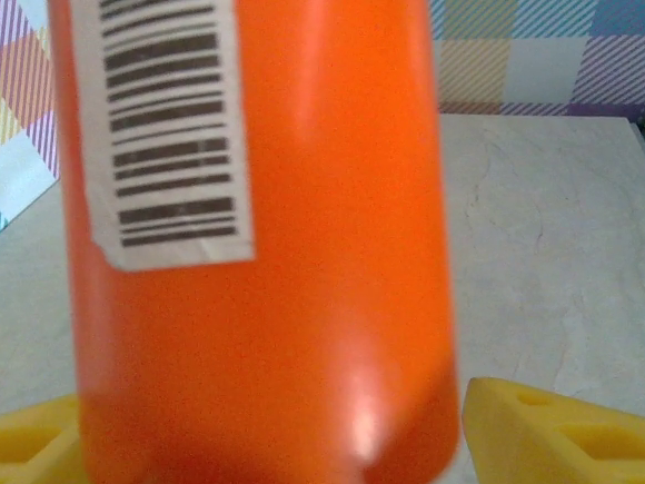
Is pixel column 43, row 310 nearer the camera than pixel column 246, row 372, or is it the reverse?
Pixel column 246, row 372.
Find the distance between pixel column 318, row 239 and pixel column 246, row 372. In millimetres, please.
Approximately 19 mm.
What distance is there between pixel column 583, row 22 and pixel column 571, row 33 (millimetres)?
Approximately 16 mm.
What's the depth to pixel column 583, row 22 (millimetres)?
Approximately 540 mm.
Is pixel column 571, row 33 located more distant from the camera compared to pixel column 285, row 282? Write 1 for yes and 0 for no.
1
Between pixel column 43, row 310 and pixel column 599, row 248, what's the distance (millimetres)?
Approximately 512 mm.
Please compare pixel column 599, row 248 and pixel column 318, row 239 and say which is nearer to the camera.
Pixel column 318, row 239.
